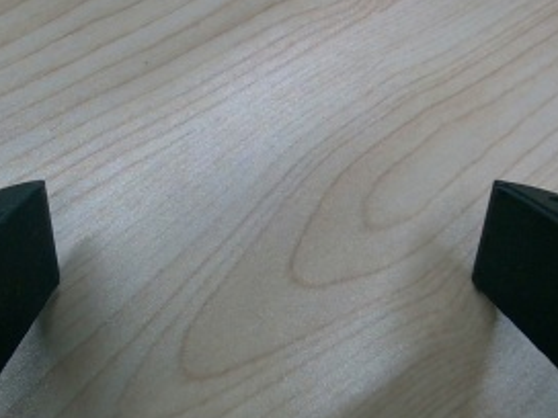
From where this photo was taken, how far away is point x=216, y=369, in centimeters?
roughly 9.5 cm
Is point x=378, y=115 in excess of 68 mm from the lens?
yes
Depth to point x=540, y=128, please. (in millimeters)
roughly 132 mm
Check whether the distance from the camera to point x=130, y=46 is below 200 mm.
yes
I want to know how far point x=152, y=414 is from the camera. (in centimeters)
roughly 9.0 cm
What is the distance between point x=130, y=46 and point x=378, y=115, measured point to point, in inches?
roughly 2.9 in
